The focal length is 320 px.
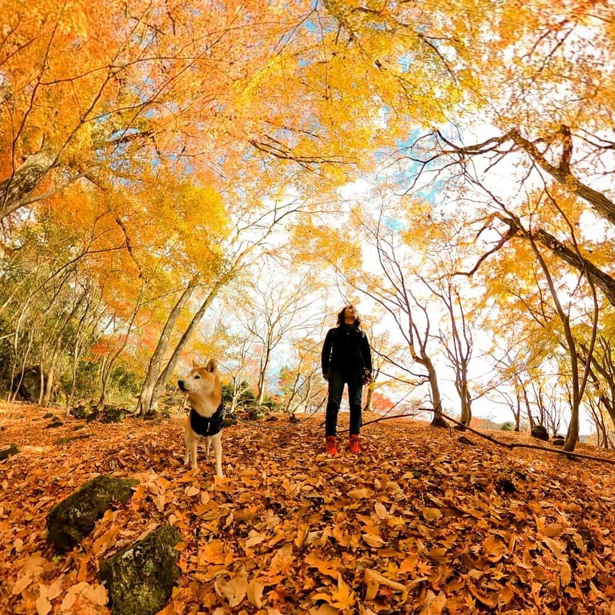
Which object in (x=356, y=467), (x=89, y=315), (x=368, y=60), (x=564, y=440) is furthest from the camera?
(x=89, y=315)

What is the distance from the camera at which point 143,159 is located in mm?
8852

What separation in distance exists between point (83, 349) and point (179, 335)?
5098 millimetres

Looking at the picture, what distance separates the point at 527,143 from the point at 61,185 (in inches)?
370

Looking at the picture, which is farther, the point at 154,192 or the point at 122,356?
the point at 122,356

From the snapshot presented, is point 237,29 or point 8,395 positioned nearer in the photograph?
point 237,29

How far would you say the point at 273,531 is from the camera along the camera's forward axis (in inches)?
105

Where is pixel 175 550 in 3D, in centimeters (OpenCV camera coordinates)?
(-100, 184, 244)

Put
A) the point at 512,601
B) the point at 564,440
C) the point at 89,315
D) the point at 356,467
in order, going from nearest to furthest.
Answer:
the point at 512,601
the point at 356,467
the point at 564,440
the point at 89,315

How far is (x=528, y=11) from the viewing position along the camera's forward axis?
3365 mm

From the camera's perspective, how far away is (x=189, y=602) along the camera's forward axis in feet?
6.95

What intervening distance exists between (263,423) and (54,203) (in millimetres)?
9973

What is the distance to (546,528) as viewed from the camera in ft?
8.68

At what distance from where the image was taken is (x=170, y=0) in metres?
5.86

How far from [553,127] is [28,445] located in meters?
9.95

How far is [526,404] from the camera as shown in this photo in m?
17.2

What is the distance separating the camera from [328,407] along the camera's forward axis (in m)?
4.33

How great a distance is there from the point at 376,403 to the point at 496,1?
23.4 metres

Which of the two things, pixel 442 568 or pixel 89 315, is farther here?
pixel 89 315

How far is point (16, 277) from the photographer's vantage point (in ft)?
43.3

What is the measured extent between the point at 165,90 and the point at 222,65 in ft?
4.45

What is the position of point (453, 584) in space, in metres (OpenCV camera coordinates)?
(0.94, 1.78, 2.08)

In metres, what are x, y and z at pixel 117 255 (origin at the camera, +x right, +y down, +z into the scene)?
(-5.94, -1.63, 10.10)
